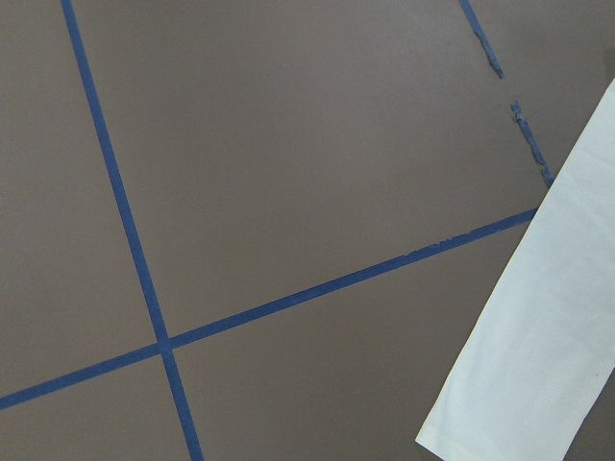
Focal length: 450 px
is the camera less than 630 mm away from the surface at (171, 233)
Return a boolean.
true
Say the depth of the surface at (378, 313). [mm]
409 mm
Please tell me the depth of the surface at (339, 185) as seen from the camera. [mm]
433 mm
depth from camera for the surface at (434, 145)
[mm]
447 mm
